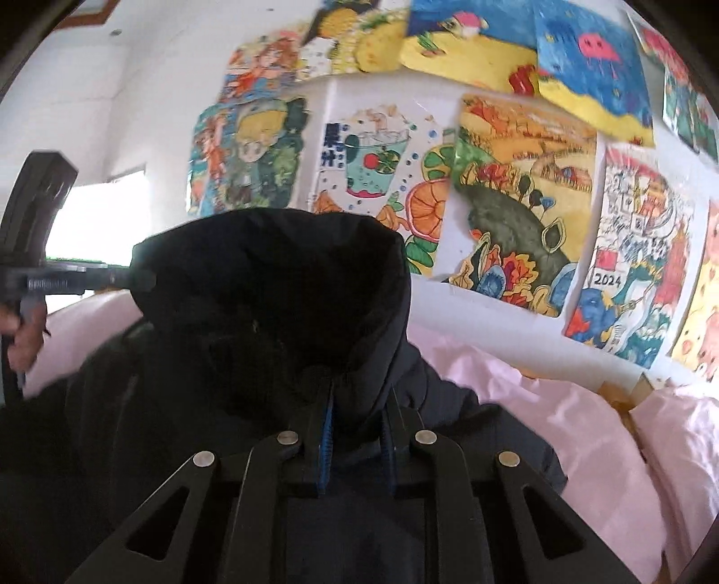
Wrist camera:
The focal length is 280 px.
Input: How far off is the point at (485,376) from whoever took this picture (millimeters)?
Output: 367 mm.
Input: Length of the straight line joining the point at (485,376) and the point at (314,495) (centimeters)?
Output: 37.1 cm.
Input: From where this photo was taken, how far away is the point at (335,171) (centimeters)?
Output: 49.3 cm.
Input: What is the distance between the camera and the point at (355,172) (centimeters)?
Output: 47.9 cm.
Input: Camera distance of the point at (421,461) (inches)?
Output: 2.6 in.
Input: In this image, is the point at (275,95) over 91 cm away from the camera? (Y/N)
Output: N.
